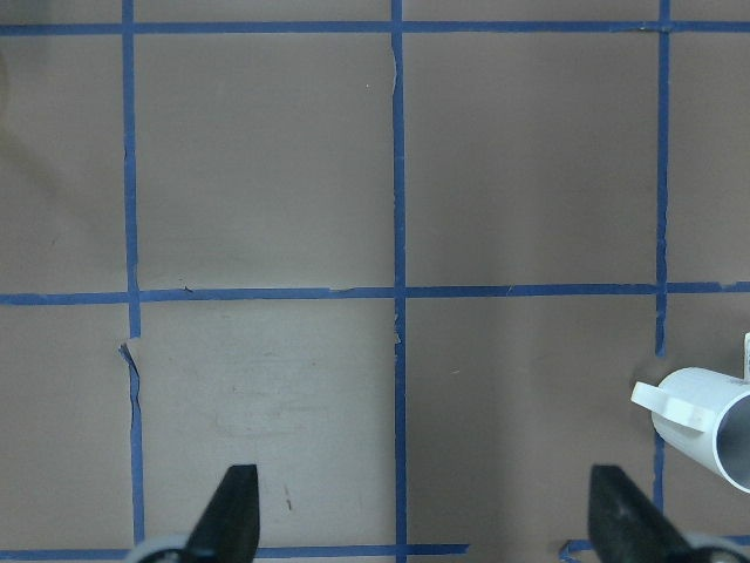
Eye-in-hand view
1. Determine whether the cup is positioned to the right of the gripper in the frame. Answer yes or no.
yes
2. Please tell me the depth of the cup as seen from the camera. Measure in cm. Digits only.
42
